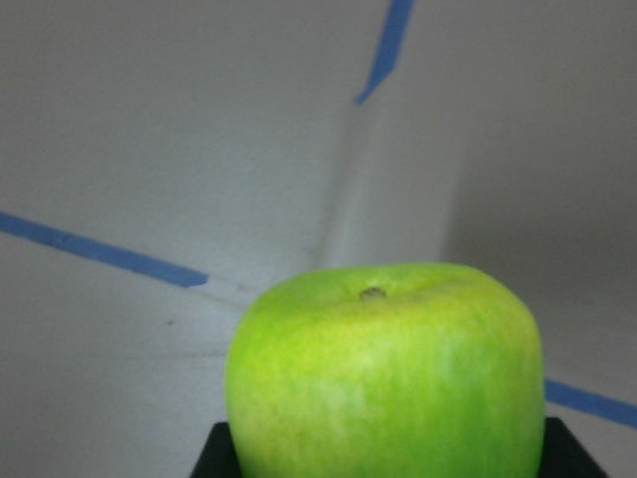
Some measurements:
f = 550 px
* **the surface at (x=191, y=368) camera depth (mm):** 272
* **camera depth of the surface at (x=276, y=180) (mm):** 250
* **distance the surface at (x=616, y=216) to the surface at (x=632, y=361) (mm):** 61
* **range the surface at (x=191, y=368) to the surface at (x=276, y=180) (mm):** 101
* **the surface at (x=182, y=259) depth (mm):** 266
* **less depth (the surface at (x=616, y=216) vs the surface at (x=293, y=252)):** surface at (x=616, y=216)
